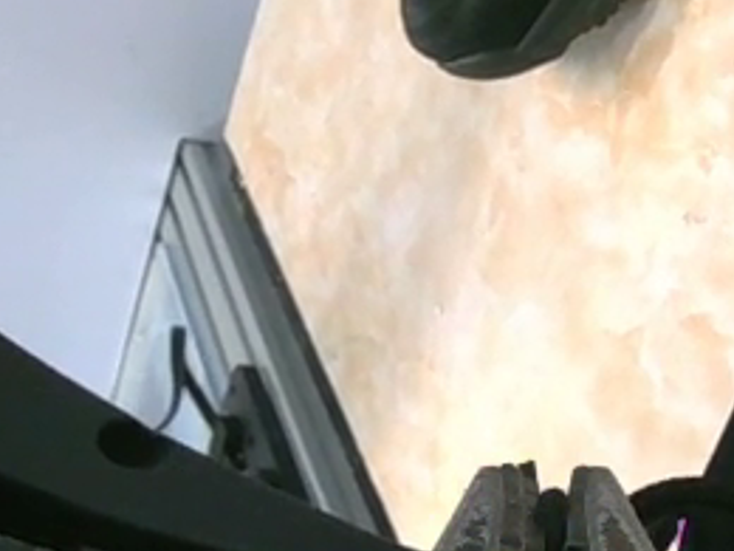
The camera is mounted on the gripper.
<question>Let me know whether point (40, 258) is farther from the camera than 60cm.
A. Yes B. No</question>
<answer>A. Yes</answer>
